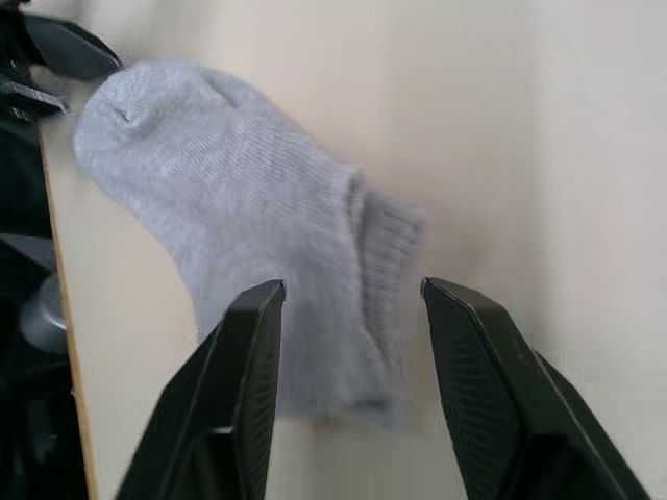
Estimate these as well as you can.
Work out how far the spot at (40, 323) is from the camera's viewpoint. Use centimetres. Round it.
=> 37 centimetres
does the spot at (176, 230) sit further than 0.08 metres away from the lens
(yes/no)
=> yes
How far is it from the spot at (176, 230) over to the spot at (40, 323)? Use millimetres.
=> 305 millimetres
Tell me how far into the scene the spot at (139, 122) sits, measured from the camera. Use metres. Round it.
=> 0.18 metres
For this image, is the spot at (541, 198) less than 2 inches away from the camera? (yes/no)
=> no
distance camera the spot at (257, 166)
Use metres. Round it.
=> 0.14 metres
